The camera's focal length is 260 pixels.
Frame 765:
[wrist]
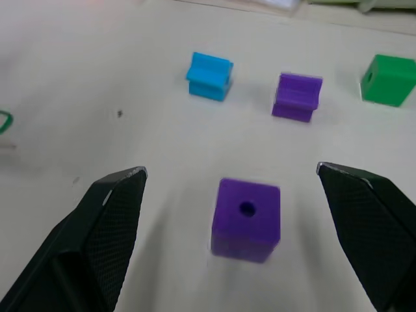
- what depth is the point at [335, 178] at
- 3.7in.
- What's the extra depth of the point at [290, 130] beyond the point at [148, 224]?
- 2.0in.
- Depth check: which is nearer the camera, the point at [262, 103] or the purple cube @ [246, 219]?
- The purple cube @ [246, 219].
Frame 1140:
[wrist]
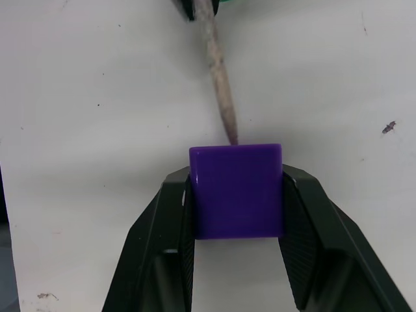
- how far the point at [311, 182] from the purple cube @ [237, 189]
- 0.9in.
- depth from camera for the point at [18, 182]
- 4.0in.
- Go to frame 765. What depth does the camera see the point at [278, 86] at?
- 7.3in.
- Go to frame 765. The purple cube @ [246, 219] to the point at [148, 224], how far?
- 2.1in.
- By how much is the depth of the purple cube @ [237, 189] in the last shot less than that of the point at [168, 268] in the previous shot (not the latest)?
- 1.6in.
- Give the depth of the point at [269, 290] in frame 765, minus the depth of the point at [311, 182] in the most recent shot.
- 1.4in.
